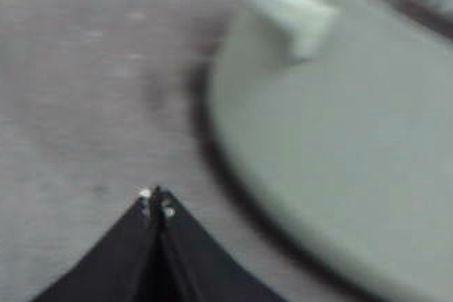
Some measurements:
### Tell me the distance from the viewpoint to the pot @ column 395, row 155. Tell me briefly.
The pot @ column 395, row 155 sits about 248 mm away.

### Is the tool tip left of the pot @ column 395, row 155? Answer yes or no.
Yes.

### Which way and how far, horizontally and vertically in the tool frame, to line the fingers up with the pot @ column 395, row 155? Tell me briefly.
Shift 94 mm right and 41 mm down.

